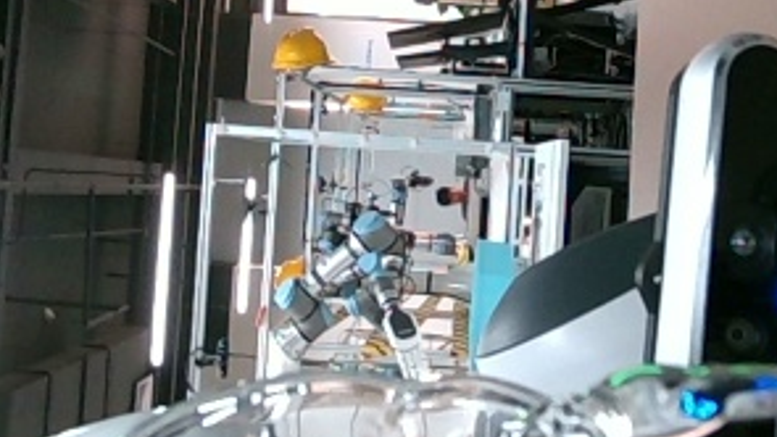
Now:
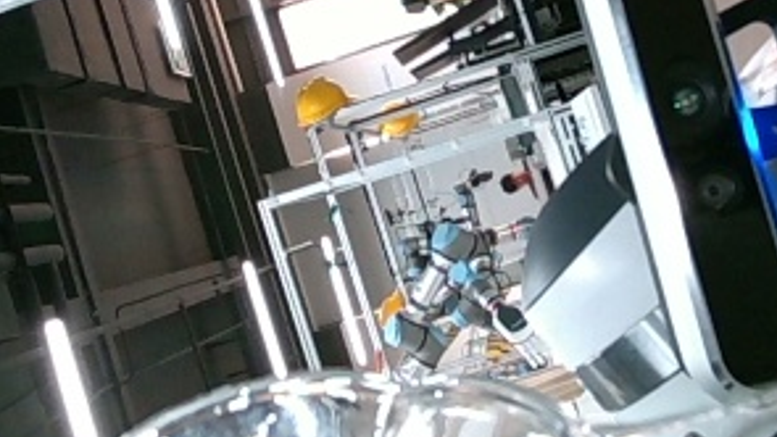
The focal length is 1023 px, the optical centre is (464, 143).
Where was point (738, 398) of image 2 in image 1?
out of view
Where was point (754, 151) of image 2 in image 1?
out of view
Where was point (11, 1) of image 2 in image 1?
out of view
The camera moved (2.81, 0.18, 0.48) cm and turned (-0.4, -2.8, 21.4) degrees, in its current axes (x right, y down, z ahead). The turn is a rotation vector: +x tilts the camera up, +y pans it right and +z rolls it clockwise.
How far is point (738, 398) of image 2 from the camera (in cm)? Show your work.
Same point in image 1: out of view, so can't triangulate
Depth by eye ≈ 19.9 cm
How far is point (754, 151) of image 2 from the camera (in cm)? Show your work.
Same point in image 1: out of view, so can't triangulate
Depth by eye ≈ 20.5 cm
